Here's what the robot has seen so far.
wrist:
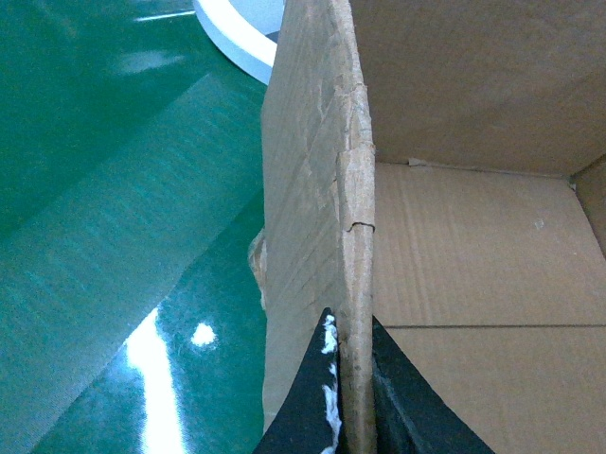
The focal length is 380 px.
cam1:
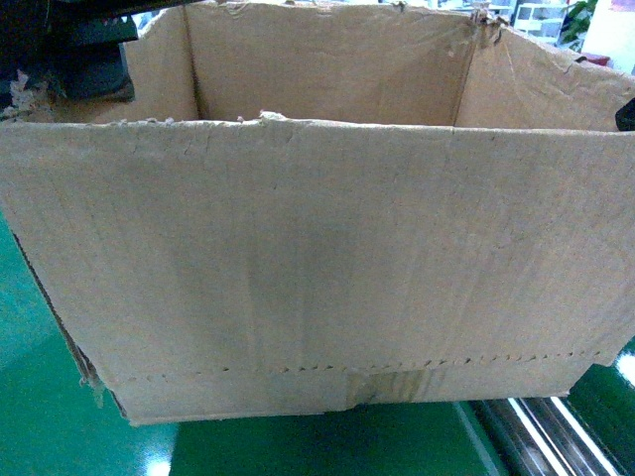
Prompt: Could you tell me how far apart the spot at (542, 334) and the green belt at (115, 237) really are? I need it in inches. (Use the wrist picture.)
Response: Approx. 14.6 in.

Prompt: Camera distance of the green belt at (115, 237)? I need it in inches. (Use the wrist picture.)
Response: Approx. 13.0 in.

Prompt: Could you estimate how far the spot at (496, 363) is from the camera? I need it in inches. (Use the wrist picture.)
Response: Approx. 11.4 in.

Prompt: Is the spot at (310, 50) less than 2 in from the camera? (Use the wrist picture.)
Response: No.

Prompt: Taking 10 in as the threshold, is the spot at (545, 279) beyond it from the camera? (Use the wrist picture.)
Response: Yes.

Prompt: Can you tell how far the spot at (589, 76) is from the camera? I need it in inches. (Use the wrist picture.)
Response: Approx. 10.7 in.

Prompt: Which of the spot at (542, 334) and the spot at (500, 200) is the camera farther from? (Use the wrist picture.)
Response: The spot at (500, 200).

